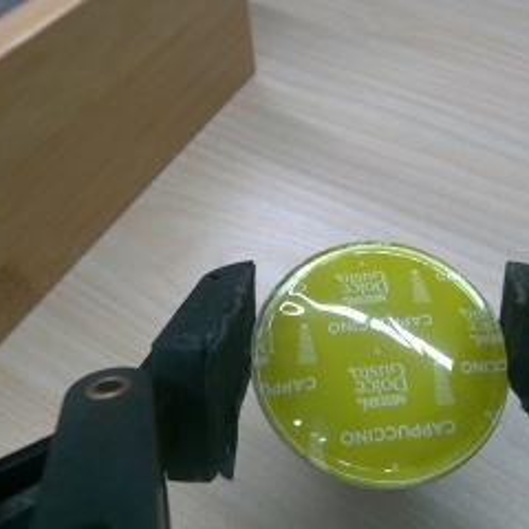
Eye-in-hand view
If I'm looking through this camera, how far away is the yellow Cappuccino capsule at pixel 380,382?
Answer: Roughly 8.4 centimeters
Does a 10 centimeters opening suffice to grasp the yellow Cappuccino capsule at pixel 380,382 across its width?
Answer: Yep
